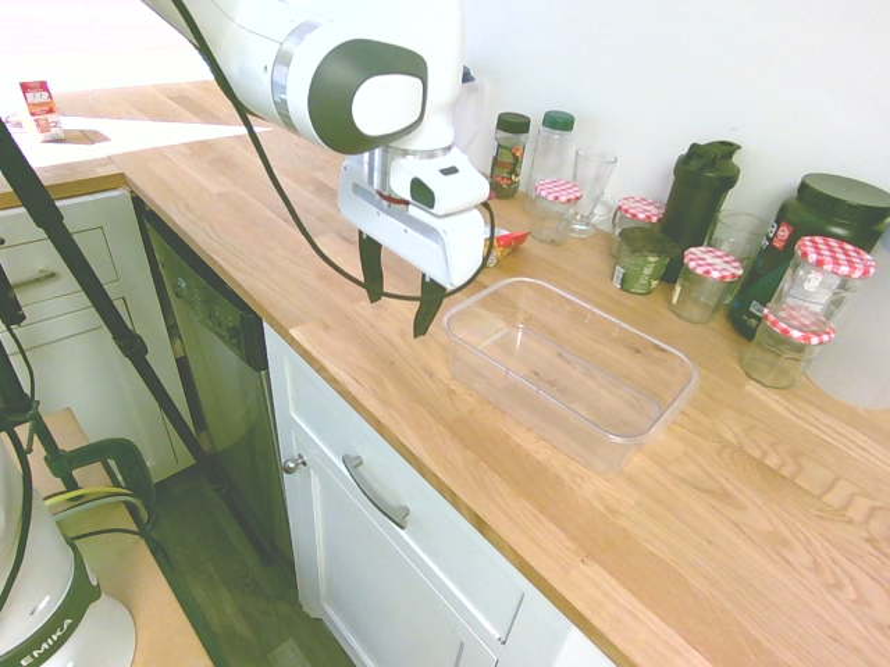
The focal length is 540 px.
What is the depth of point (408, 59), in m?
0.414
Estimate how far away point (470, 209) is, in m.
0.520
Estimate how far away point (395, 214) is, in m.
0.566
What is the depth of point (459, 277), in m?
0.531
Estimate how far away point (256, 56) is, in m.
0.424
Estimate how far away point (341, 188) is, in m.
0.616
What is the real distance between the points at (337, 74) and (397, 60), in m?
0.049
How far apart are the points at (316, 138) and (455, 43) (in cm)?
14.5
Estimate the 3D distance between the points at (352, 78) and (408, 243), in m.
0.198
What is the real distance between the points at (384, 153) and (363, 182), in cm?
8.7
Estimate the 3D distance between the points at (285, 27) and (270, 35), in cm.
1.4
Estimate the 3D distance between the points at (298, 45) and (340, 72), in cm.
4.5
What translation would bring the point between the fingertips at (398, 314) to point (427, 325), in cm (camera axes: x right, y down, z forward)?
3.6, 1.4, -3.2
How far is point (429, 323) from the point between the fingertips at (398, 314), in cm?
5.2
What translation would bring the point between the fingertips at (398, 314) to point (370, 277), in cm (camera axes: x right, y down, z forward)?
-3.3, -4.5, -0.5
